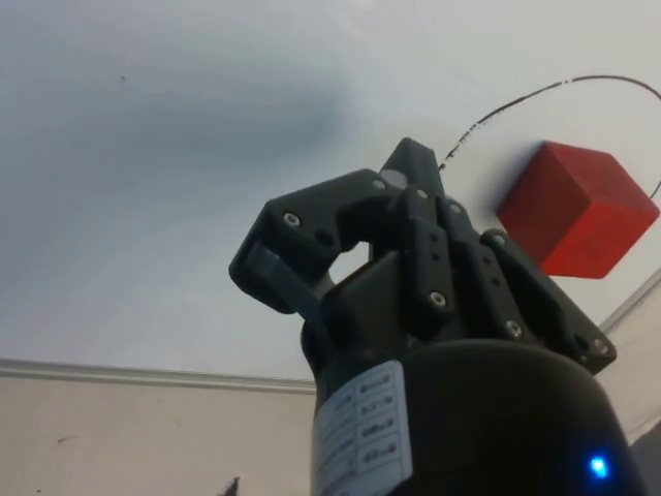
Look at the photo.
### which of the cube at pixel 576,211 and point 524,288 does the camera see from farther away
In this photo, of the cube at pixel 576,211 and point 524,288, the more distant one is the cube at pixel 576,211.

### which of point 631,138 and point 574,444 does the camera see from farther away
In this photo, of point 631,138 and point 574,444, the more distant one is point 631,138.

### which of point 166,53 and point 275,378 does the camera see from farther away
In this photo, of point 166,53 and point 275,378, the more distant one is point 275,378.

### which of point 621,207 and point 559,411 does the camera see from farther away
In this photo, of point 621,207 and point 559,411, the more distant one is point 621,207.

